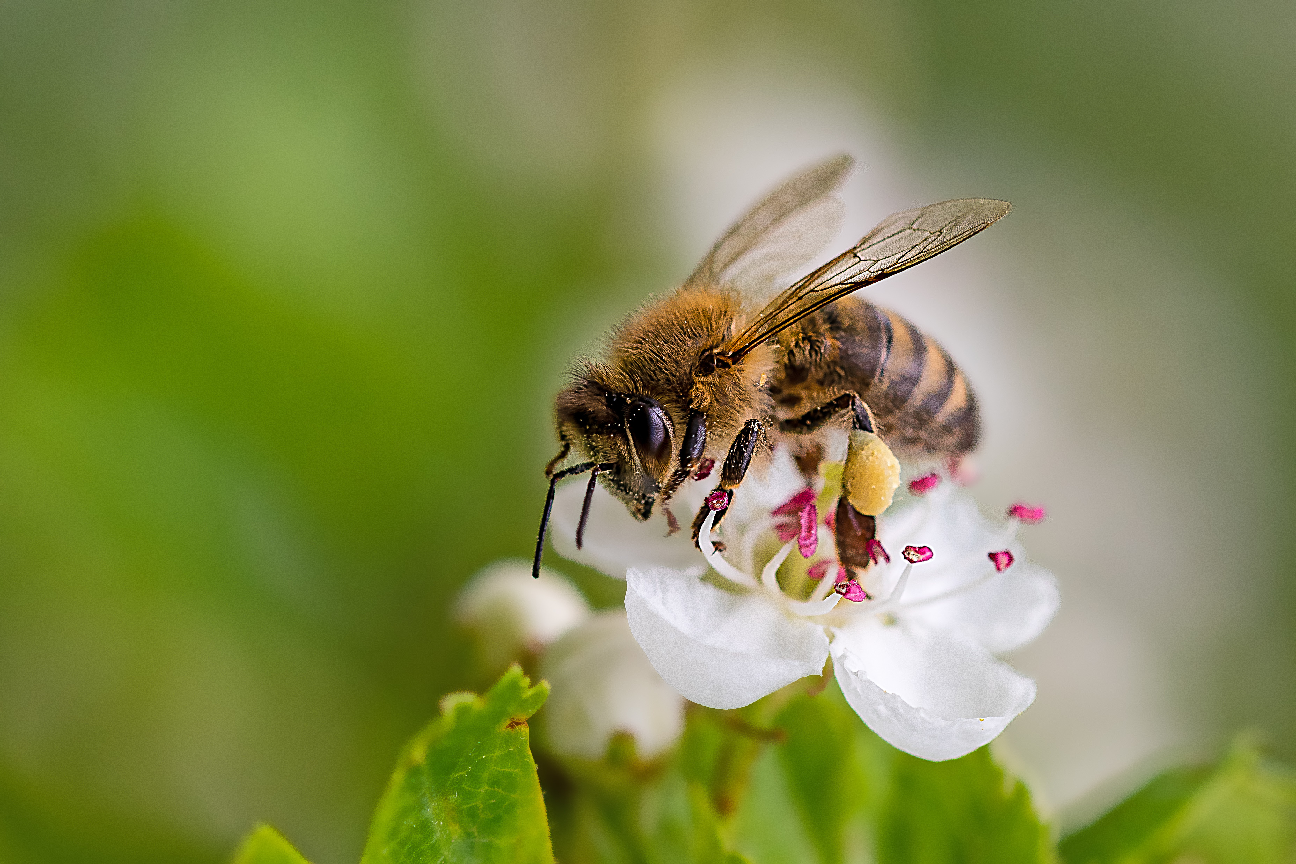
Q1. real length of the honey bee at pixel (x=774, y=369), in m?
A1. About 0.015 m

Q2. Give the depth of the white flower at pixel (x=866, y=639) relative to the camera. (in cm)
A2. About 5.0 cm

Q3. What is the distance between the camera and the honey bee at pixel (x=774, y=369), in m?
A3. About 0.052 m

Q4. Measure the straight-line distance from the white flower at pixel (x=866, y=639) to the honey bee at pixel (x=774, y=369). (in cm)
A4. About 0.8 cm

